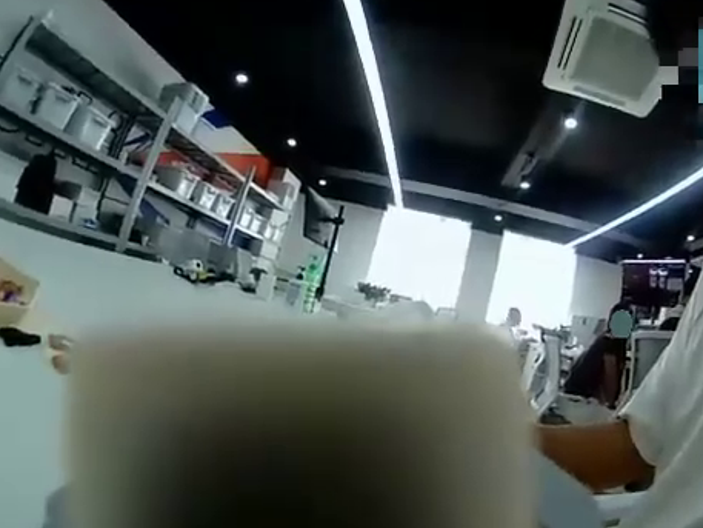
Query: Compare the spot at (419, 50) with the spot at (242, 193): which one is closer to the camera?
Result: the spot at (419, 50)
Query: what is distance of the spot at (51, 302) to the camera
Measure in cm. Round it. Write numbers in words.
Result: thirty-two centimetres
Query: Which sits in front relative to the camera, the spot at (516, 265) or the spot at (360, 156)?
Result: the spot at (360, 156)
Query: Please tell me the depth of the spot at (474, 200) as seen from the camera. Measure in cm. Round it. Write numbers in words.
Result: five hundred sixteen centimetres
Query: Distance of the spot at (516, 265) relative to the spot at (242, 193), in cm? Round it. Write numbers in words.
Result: four hundred seventy-six centimetres
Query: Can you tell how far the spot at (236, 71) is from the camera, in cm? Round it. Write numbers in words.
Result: two hundred ninety-three centimetres
